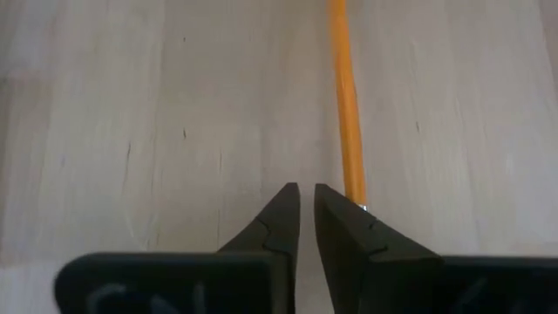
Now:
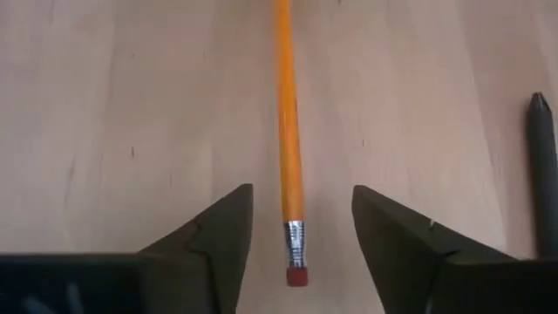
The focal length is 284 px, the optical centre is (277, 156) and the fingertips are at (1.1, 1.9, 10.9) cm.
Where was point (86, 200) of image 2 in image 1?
[142, 182]
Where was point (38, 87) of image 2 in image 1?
[95, 75]
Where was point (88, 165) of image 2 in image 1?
[143, 147]
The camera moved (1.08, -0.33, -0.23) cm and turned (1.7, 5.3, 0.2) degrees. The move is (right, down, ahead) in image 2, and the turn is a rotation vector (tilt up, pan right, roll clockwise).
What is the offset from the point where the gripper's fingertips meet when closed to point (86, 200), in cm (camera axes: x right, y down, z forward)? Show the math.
Match in image 1: (142, 182)
Lens distortion: small
With the camera's turn undone = (142, 182) rotated by (-1.7, -5.3, -0.2) degrees = (108, 193)
Shift in x = 108 - 86 = 22 px
Pixels from centre = 108 - 277 = -169 px
Depth = (focal length * move right - pixels from centre * move ahead) / shift = (284 * 1.08 - (-169) * (-0.23)) / 22 = (306.72 - 38.87) / 22 = 267.85 / 22 = 12.2 cm
Right of the camera = (x - centre x) * depth / focal length = (86 - 277) * 12.2 / 284 = -8.2 cm
Down from the camera = (y - centre y) * depth / focal length = (200 - 156) * 12.2 / 284 = 1.9 cm
From the fingertips = (right, down, depth) - fingertips = (-8.2, 1.9, 12.2) - (1.1, 1.9, 10.9) = (-9.3, 0.0, 1.3) cm
Between the fingers? no
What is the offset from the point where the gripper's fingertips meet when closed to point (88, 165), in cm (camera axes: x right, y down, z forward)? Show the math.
Match in image 1: (143, 147)
Lens distortion: small
With the camera's turn undone = (143, 147) rotated by (-1.7, -5.3, -0.2) degrees = (109, 156)
Shift in x = 109 - 88 = 21 px
Pixels from centre = 109 - 277 = -168 px
Depth = (focal length * move right - pixels from centre * move ahead) / shift = (284 * 1.08 - (-168) * (-0.23)) / 21 = (306.72 - 38.64) / 21 = 268.08 / 21 = 12.8 cm
Right of the camera = (x - centre x) * depth / focal length = (88 - 277) * 12.8 / 284 = -8.5 cm
Down from the camera = (y - centre y) * depth / focal length = (165 - 156) * 12.8 / 284 = 0.4 cm
From the fingertips = (right, down, depth) - fingertips = (-8.5, 0.4, 12.8) - (1.1, 1.9, 10.9) = (-9.6, -1.5, 1.9) cm
Between the fingers? no
